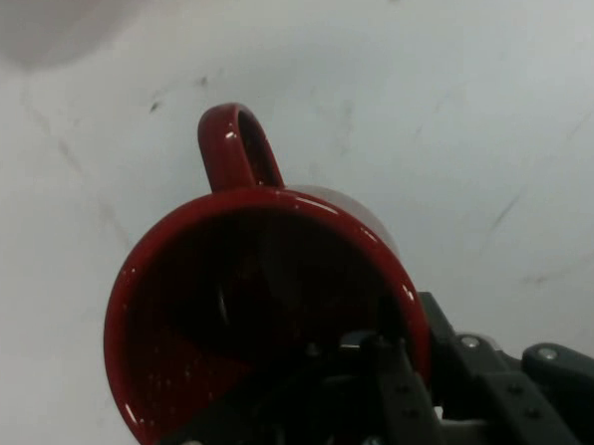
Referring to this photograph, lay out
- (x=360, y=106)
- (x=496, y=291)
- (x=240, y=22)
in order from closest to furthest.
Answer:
(x=496, y=291) < (x=360, y=106) < (x=240, y=22)

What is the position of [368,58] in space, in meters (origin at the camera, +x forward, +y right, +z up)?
(0.325, 0.038, 0.089)

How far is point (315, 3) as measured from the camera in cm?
33.9

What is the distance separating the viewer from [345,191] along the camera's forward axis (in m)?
0.320

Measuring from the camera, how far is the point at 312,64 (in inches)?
13.20

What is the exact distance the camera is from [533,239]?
28.9cm

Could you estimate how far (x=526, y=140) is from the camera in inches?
11.63

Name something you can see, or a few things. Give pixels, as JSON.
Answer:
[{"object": "red mug", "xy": [259, 318]}]

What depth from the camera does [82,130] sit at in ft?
1.241

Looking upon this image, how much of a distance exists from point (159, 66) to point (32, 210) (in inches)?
4.71

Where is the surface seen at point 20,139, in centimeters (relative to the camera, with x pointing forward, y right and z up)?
(38.8, -17.5, 5.3)

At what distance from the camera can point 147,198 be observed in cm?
35.6

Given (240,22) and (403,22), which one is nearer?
(403,22)

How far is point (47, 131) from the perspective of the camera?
384 mm

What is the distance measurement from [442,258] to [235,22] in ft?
0.608

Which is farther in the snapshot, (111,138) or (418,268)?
(111,138)

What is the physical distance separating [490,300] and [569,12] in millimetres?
147

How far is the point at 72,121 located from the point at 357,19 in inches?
7.36
